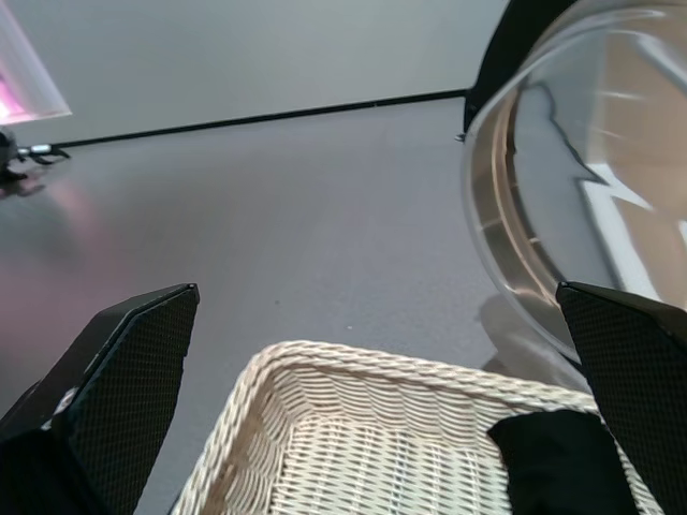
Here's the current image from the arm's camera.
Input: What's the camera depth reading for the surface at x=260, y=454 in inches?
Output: 11.1 in
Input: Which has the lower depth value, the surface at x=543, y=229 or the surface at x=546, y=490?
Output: the surface at x=546, y=490
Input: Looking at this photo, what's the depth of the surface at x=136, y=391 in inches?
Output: 3.0 in
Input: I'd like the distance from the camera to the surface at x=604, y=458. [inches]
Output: 9.7 in
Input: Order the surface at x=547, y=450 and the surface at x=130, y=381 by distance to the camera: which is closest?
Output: the surface at x=130, y=381
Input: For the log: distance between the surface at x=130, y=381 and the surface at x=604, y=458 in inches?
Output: 10.8 in
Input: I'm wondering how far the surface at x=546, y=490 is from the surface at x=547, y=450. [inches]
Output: 0.9 in
